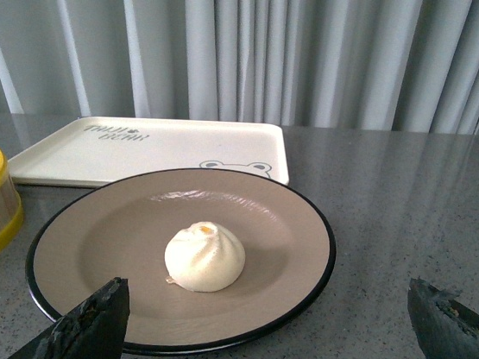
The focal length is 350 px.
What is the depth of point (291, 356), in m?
0.226
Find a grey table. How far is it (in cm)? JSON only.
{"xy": [406, 198], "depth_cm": 42.4}
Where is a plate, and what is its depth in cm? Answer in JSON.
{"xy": [87, 242], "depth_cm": 27.4}
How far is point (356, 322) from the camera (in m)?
0.252
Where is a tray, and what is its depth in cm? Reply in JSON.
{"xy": [148, 147], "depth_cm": 56.4}
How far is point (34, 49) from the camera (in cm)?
67.9
